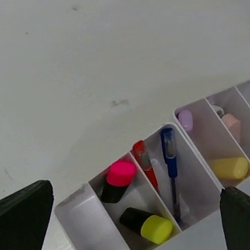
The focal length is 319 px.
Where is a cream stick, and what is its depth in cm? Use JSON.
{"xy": [228, 168], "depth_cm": 32.3}
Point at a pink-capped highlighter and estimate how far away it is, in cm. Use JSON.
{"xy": [119, 176], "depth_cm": 31.7}
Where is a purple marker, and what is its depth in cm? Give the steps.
Pixel: (184, 120)
Edge pixels: (181, 111), (192, 128)
Size in the image = sqrt((192 - 181)^2 + (128 - 111)^2) = 20 px
Real size ≈ 2.0 cm
Distance from the camera = focal length * real size / size in the image = 319 * 2.0 / 20 = 31.9 cm
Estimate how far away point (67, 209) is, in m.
0.389
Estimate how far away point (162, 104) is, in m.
0.451
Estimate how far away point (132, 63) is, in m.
0.462
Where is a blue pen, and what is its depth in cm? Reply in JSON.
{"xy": [171, 168], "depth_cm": 34.0}
